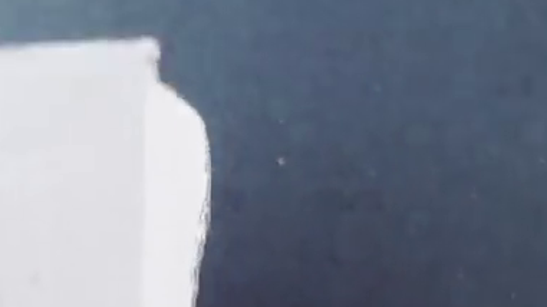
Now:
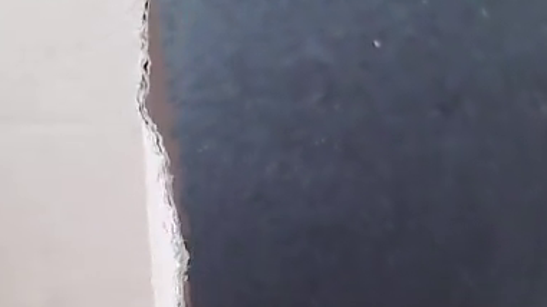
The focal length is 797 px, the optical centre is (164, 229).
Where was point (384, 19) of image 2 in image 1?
[286, 144]
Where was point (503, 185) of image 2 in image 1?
[387, 281]
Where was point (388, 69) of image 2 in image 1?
[288, 186]
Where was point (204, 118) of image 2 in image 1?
hidden
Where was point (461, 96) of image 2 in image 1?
[351, 208]
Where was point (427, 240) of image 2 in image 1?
out of view
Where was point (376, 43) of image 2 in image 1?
[279, 165]
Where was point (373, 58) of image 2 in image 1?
[276, 177]
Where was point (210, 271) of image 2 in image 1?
out of view
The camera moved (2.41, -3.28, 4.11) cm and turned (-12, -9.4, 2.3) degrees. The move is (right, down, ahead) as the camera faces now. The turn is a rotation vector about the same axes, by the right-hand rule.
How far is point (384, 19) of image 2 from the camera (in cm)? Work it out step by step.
In image 1: (286, 144)
Lens distortion: too large to triangulate
Depth ≈ 28.3 cm
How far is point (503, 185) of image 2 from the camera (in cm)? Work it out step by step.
In image 1: (387, 281)
Lens distortion: too large to triangulate
Depth ≈ 25.9 cm
